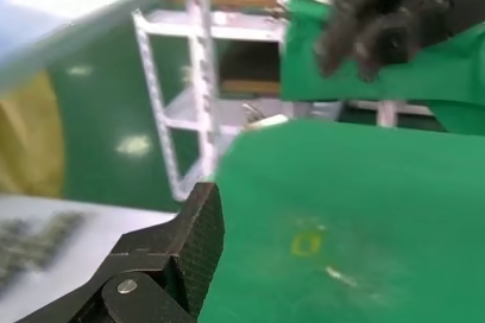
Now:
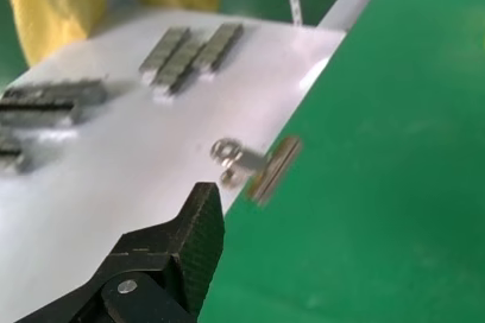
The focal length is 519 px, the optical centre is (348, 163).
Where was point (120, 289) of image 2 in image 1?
on the gripper
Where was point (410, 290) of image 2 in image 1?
out of view
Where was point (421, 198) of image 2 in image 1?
out of view
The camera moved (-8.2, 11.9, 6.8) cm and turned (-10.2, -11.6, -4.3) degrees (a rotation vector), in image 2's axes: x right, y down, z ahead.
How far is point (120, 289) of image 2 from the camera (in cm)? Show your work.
Match in image 1: it moves with the camera, so can't triangulate
Depth ~ 10.8 cm
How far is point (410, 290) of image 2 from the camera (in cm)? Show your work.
Match in image 1: out of view, so can't triangulate
Depth ~ 34.8 cm
